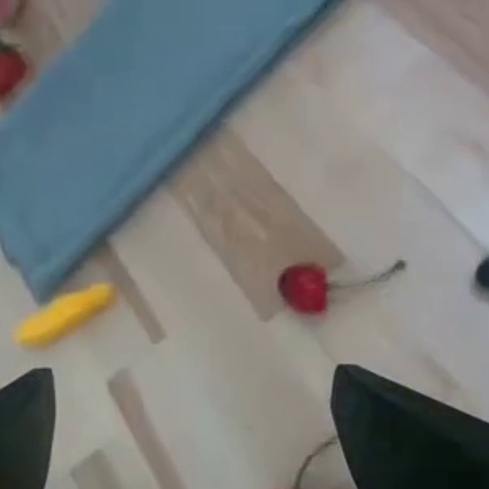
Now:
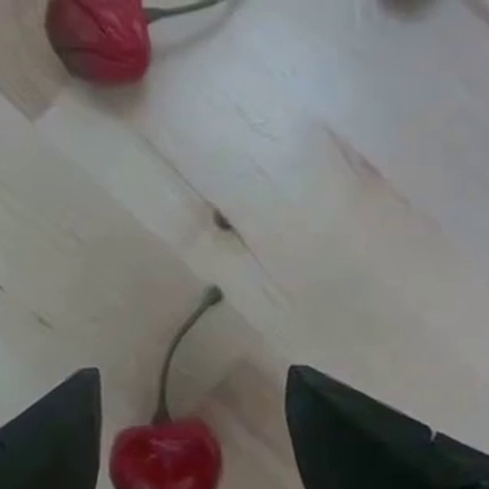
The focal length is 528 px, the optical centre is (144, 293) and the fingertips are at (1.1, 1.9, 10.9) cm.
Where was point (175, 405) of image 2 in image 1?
out of view
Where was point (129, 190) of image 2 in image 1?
[306, 367]
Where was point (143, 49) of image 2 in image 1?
[322, 302]
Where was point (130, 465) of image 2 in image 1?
out of view
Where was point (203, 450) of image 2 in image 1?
out of view
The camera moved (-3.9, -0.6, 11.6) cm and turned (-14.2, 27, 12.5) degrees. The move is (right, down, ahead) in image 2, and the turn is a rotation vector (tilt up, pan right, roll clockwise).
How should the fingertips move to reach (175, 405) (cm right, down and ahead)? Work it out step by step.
Same point in image 1: out of view, so can't triangulate
Estimated depth ≈ 12.6 cm
Right of the camera = (x - centre x) · depth / focal length = (175 - 144) · 12.6 / 528 = 0.7 cm
Down from the camera = (y - centre y) · depth / focal length = (405 - 293) · 12.6 / 528 = 2.7 cm
From the fingertips = (right, down, depth) - fingertips = (0.7, 2.7, 12.6) - (1.1, 1.9, 10.9) = (-0.4, 0.8, 1.7) cm
Would closing now pinch that exact spot? maybe
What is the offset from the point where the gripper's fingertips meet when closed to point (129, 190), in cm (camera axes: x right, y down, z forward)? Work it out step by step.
Same point in image 1: (306, 367)
Lens distortion: small
Corrected for the turn = (306, 367) rotated by (14.2, -27, -12.5) degrees = (50, 225)
Disparity in x = 50 - 129 = -79 px
Pixels from centre = 50 - 144 = -94 px
Depth = (focal length · move right - pixels from centre · move ahead) / disparity = (528 · (-3.9) - (-94) · 11.6) / (-79) = (-2059.2 - (-1090.4)) / (-79) = -968.8 / (-79) = 12.3 cm
Right of the camera = (x - centre x) · depth / focal length = (129 - 144) · 12.3 / 528 = -0.3 cm
Down from the camera = (y - centre y) · depth / focal length = (190 - 293) · 12.3 / 528 = -2.4 cm
From the fingertips = (right, down, depth) - fingertips = (-0.3, -2.4, 12.3) - (1.1, 1.9, 10.9) = (-1.4, -4.3, 1.4) cm
Would closing now pinch that exact spot? no
